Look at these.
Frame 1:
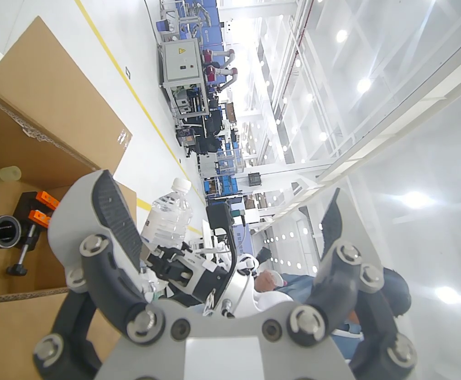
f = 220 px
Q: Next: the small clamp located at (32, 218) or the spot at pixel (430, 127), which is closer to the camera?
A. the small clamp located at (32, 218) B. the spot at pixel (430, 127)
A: A. the small clamp located at (32, 218)
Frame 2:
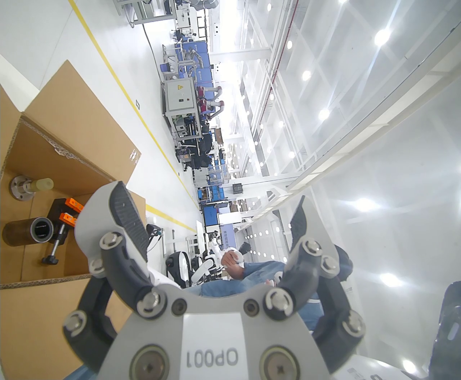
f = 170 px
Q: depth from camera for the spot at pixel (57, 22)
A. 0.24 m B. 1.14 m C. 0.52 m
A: B. 1.14 m
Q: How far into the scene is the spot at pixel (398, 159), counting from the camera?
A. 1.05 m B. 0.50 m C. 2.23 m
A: C. 2.23 m
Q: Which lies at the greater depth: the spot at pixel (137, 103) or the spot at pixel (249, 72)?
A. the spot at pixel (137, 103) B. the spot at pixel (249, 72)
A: B. the spot at pixel (249, 72)
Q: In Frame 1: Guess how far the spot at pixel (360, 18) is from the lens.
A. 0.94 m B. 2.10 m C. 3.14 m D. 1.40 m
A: C. 3.14 m
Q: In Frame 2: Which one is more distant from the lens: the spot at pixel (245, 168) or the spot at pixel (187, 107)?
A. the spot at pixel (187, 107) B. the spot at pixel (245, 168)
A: B. the spot at pixel (245, 168)
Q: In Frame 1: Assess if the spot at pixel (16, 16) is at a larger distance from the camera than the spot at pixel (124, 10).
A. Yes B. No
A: B. No
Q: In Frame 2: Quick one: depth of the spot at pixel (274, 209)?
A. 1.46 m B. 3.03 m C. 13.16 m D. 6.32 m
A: D. 6.32 m
